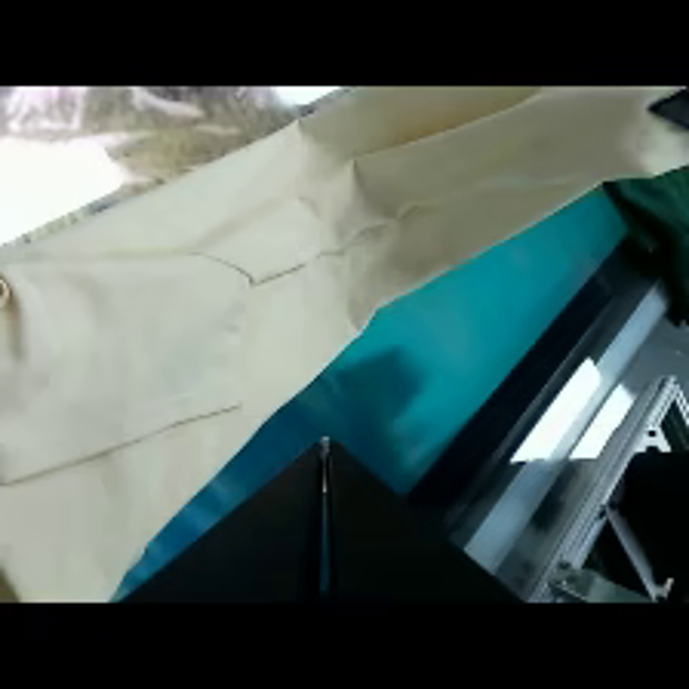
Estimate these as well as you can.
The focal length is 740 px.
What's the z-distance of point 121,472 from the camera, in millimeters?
Roughly 476 mm.
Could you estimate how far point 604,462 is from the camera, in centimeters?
Close to 80.9 cm.
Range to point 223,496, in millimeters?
About 531 mm from the camera.
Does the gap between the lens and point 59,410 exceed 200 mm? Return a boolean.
True
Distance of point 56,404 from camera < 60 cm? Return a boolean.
True
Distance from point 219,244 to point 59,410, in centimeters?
About 17.0 cm apart.
